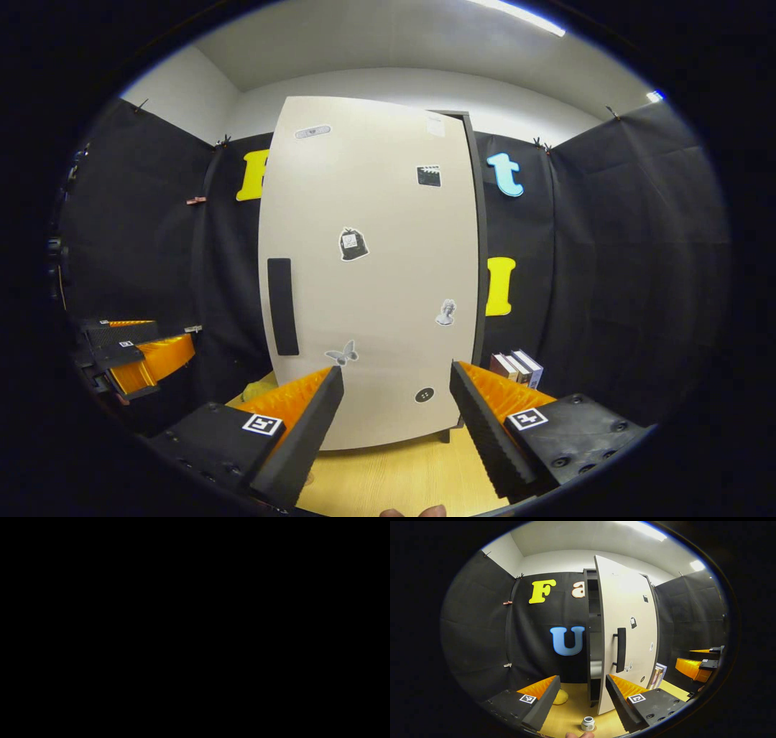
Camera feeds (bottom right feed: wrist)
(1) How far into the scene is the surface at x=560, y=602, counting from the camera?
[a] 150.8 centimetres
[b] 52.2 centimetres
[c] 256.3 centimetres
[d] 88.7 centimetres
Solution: d
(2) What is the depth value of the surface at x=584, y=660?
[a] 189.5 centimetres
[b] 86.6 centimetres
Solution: b
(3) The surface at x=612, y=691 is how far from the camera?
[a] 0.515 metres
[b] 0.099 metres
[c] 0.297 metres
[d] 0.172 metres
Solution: b
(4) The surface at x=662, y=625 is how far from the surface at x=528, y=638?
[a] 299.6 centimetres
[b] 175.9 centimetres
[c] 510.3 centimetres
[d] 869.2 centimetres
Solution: b
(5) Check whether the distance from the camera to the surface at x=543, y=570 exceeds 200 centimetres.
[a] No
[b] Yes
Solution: a
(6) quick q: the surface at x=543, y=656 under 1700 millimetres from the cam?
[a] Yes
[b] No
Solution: a
